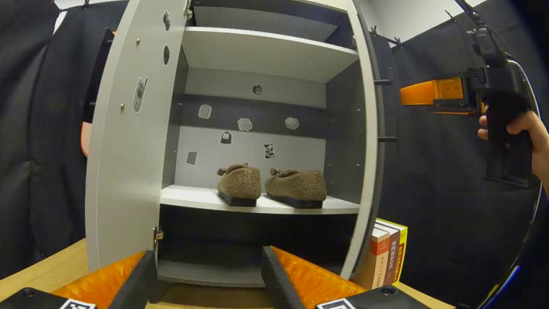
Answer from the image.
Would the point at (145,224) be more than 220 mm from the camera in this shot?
Yes
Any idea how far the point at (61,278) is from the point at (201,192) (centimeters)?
58.0 cm
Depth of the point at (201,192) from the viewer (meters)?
0.594 m
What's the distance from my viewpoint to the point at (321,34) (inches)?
28.4 in
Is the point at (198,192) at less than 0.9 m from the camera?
Yes
